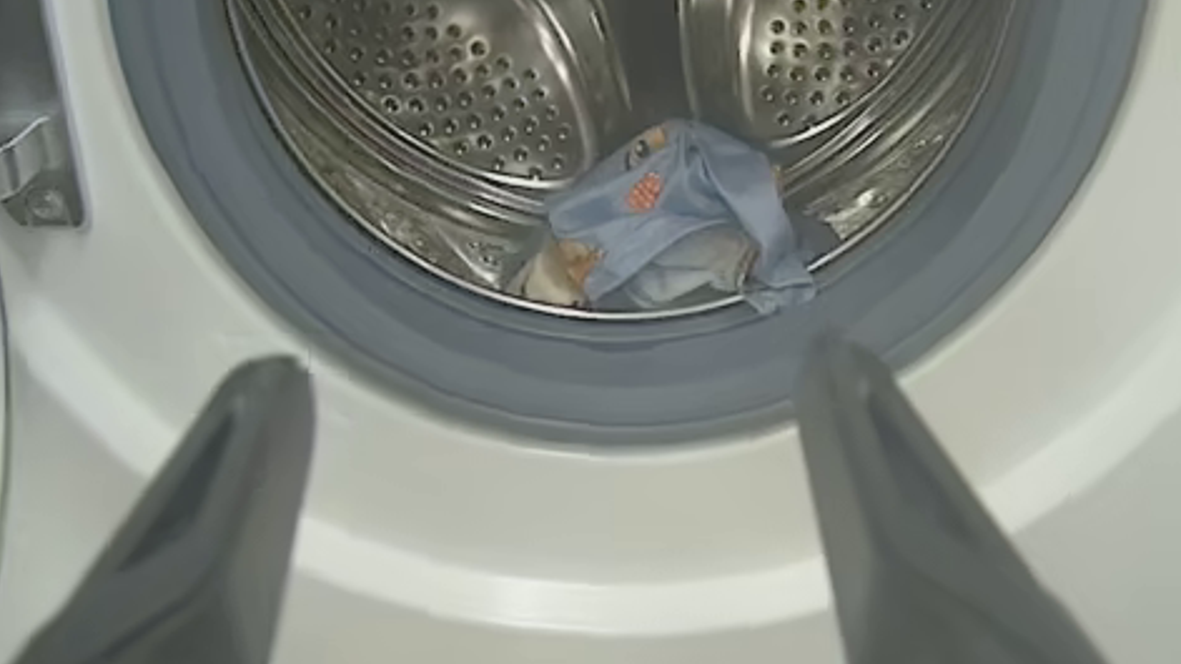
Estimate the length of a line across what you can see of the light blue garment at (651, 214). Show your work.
Actual size ≈ 10.8 cm
Endpoints: (546, 213), (789, 217)
Apparent size = √((789 - 546)² + (217 - 213)²) = 243 px
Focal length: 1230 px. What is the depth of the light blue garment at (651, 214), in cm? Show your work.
Distance = focal length × actual size / apparent size = 1230 × 10.8 / 243 = 54.7 cm
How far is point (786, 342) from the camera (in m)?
0.476
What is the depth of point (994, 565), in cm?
7.9
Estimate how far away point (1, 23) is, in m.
0.406
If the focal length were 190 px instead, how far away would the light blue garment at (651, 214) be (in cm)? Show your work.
Distance = focal length × actual size / apparent size = 190 × 10.8 / 243 = 8.4 cm
